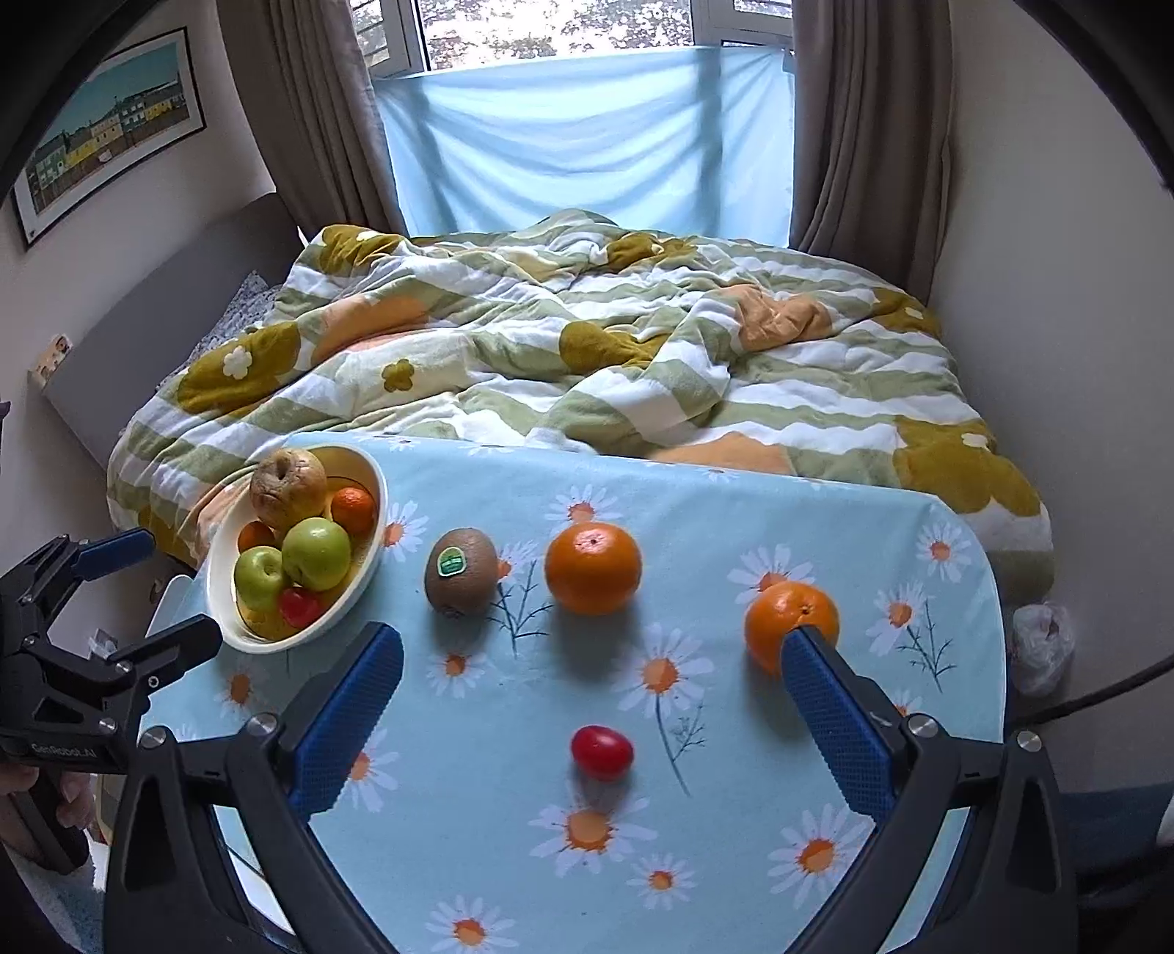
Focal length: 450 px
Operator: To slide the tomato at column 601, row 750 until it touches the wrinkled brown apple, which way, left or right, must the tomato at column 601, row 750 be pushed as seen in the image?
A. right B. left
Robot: B. left
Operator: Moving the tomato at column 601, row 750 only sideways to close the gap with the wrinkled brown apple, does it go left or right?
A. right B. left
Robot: B. left
